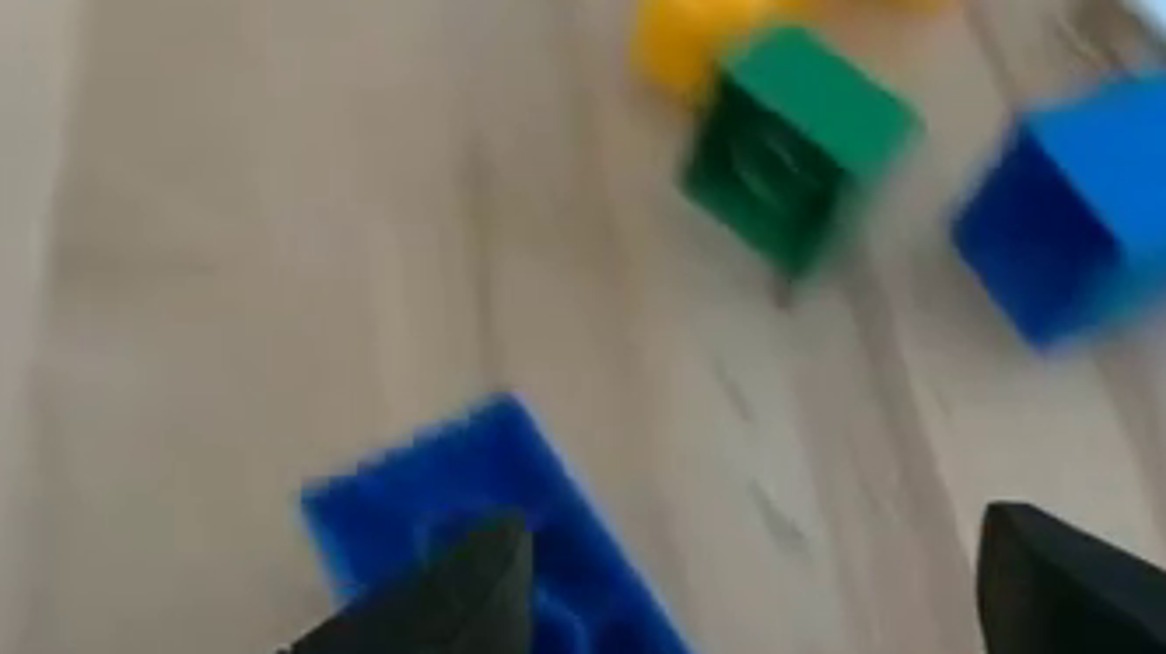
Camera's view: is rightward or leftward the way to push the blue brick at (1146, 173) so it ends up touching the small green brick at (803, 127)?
leftward
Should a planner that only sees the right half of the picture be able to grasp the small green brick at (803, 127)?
yes
